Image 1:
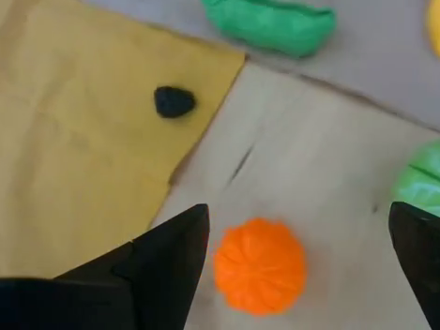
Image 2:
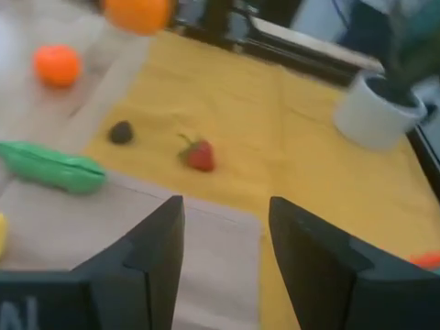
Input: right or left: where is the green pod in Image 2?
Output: Left.
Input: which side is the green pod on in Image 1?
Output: Right.
